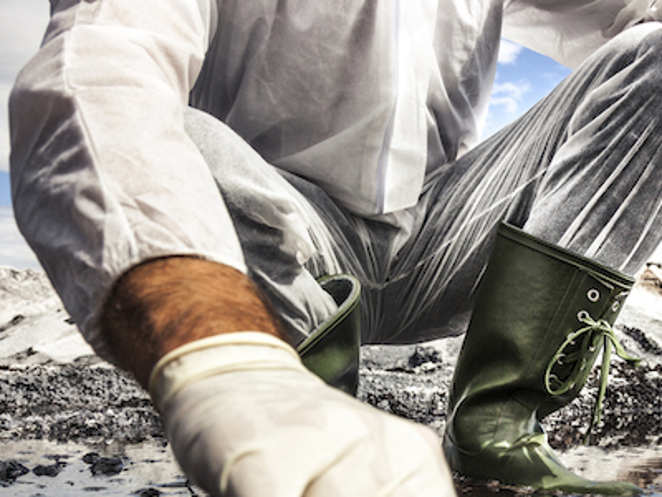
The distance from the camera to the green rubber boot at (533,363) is 1066 millimeters.
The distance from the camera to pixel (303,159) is 1180 millimeters.
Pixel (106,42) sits 787 millimeters from the camera.
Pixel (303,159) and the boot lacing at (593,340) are 359 millimeters apart.
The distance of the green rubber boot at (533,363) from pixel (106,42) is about 491 millimeters.
